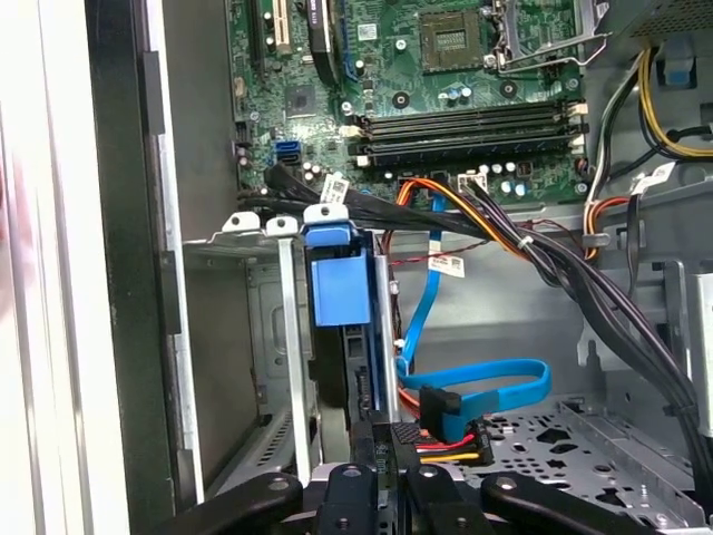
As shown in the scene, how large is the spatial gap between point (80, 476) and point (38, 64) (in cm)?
33.2

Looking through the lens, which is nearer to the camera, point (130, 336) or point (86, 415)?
point (130, 336)

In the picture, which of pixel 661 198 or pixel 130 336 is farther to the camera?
pixel 661 198

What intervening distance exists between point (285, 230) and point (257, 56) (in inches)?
7.57

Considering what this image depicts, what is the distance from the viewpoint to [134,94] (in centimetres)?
16.2

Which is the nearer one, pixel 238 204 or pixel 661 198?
pixel 661 198

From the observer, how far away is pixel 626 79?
29.2cm

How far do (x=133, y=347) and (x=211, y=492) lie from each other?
0.269 feet

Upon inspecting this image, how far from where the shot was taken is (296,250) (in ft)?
0.60

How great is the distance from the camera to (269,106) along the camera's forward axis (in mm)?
317

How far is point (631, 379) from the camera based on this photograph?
0.28 meters

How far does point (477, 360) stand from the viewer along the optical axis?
328mm

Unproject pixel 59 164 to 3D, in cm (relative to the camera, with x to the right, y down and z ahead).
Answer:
(-23.5, -8.6, 35.0)

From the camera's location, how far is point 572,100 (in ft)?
0.98

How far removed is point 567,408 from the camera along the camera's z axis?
0.961 ft

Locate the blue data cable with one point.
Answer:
[478, 383]

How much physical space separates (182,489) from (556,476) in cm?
18.2

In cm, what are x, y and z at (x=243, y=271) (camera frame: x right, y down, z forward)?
(-8.1, -0.1, 32.3)
